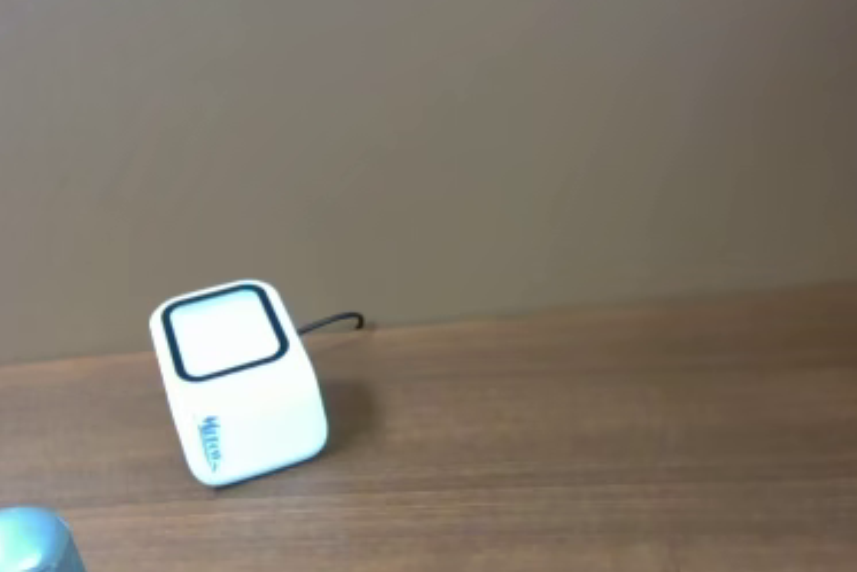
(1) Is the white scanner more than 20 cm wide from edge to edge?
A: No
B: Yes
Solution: A
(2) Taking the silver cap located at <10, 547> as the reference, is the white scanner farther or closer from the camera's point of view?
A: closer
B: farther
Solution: B
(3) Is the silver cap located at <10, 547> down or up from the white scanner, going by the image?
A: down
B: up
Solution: A
